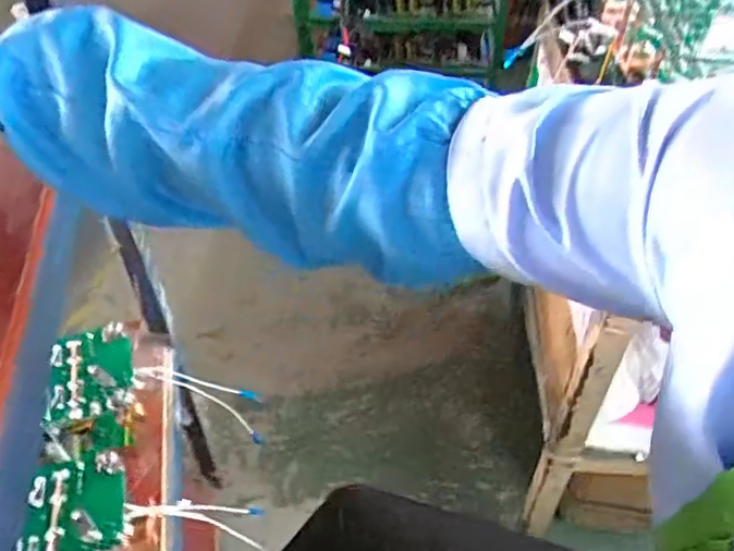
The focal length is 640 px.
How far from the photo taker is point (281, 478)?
1.32 m

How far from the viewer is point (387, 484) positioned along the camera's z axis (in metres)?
1.34

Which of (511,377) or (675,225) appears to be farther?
(511,377)

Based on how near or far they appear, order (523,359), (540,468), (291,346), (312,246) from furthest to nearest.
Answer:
(291,346), (523,359), (540,468), (312,246)

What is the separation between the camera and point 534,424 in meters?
1.34

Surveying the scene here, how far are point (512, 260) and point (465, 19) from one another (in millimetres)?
1570

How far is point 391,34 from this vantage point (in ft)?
5.33

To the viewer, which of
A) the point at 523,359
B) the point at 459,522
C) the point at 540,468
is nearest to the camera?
the point at 459,522

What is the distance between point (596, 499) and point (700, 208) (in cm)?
102.2

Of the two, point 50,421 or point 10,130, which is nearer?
point 10,130

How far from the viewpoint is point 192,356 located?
1.65m

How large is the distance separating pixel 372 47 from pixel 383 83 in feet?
4.71

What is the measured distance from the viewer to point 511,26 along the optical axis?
1913 mm

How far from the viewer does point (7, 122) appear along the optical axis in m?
0.37

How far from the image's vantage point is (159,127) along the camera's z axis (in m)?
0.33

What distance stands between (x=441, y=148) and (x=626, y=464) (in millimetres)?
821

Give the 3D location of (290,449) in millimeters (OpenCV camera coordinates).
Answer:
(-165, 373, 1365)

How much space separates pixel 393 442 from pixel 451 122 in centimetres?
114.0

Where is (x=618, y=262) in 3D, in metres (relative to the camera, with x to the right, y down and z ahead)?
(0.112, -0.006, 0.283)

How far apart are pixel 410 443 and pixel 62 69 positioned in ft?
3.74

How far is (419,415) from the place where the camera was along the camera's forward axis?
1366mm

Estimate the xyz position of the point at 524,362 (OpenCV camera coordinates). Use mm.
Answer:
(329, 181, 1330)

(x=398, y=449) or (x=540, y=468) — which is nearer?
(x=540, y=468)
